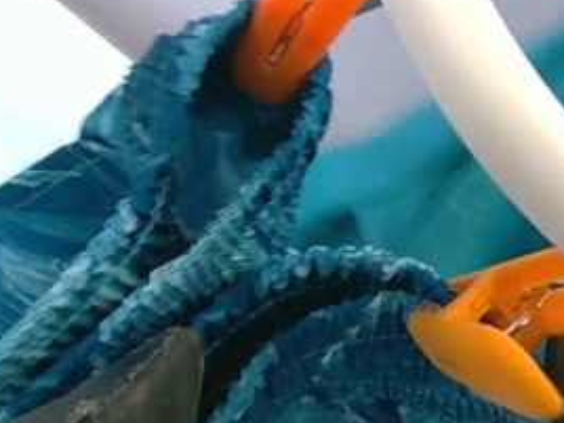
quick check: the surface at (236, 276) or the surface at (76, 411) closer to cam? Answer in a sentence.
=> Of the surface at (76, 411) and the surface at (236, 276), the one nearer the lens is the surface at (76, 411).
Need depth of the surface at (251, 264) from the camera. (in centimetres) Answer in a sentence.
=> Along the camera's viewing axis, the surface at (251, 264) is 15.2 cm out.
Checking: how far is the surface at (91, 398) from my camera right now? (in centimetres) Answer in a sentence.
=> The surface at (91, 398) lies at roughly 10.7 cm from the camera.
